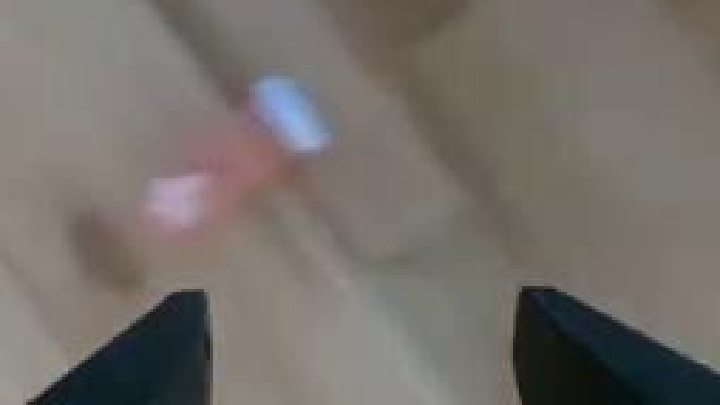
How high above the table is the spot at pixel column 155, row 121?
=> 0 millimetres
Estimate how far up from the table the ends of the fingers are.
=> 200 millimetres
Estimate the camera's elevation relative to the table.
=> 306 millimetres
